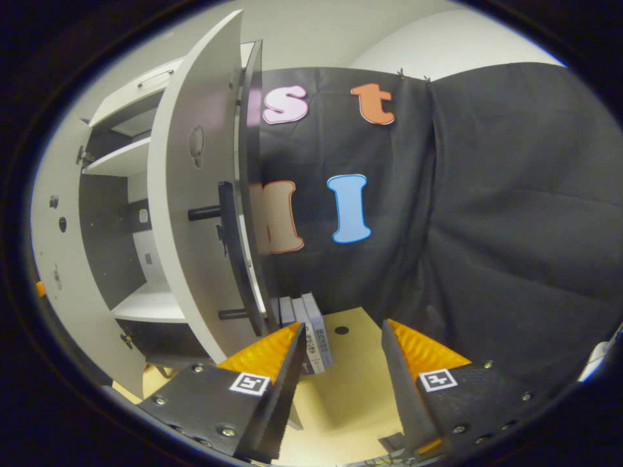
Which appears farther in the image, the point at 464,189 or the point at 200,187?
the point at 464,189

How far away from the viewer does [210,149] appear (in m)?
0.179

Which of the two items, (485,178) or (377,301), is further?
(377,301)

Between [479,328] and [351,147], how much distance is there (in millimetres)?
940

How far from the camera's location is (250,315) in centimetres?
14.8

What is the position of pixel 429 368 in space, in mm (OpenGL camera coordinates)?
(54, -74, -67)

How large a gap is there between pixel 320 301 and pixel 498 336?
0.732 m

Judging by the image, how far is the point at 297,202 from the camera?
748 millimetres

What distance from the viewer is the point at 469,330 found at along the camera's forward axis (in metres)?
0.555

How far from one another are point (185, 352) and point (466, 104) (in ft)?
4.621

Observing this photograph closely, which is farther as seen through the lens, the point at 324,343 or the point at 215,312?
the point at 324,343

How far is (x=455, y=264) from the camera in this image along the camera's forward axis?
64.8 cm

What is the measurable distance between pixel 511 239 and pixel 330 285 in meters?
0.697

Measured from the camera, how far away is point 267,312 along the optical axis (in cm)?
36.4

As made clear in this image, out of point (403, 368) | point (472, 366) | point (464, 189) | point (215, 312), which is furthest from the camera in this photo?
point (464, 189)

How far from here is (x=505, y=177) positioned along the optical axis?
41.4 centimetres

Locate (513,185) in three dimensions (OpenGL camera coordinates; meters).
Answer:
(0.603, 0.177, -0.392)

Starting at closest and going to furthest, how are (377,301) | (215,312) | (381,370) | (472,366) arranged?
1. (472,366)
2. (215,312)
3. (381,370)
4. (377,301)

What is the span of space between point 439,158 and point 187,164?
89.3cm

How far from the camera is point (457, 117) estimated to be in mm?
559

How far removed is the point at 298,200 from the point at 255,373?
703mm

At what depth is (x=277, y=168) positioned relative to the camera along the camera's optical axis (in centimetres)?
72.4

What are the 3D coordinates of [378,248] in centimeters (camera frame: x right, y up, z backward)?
(26.7, -6.6, -79.4)
